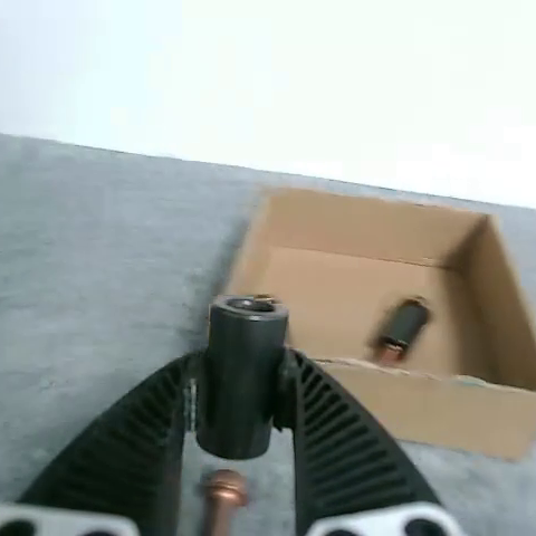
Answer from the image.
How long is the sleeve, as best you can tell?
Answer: 4.0 cm
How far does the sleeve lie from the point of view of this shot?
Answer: 11.7 cm
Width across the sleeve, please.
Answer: 1.9 cm
